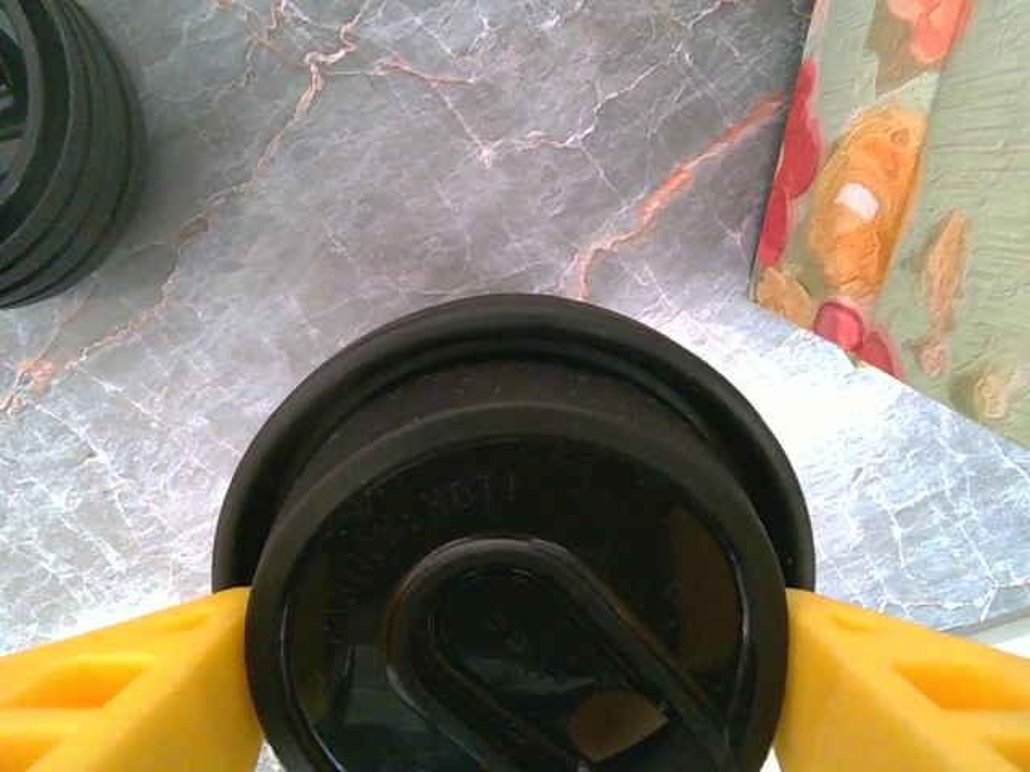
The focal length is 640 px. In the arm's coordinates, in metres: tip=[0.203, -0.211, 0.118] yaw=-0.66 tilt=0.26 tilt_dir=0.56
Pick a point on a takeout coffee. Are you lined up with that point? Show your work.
Takeout coffee: pixel (515, 547)
Where the gripper would land: (515, 621)
Gap right in the image ~ -0.001 m
Gap up in the image ~ 0.017 m
Image right, in the arm's axes = (cos(yaw), sin(yaw)) = (cos(-0.66), sin(-0.66)) = (0.790, -0.613)
Image up, in the arm's axes = (-sin(yaw), cos(yaw)) = (0.613, 0.790)
Move = gap right * image right + gap up * image up = -0.001 * (0.790, -0.613) + 0.017 * (0.613, 0.790) = (0.010, 0.014) m
Goal = tip + move = (0.203, -0.211) + (0.010, 0.014) = (0.213, -0.197) m
Length of the move = sqrt(0.010**2 + 0.014**2) = 0.017 m
Lined up (within 0.02 m)? 0.017 < 0.02, so yes
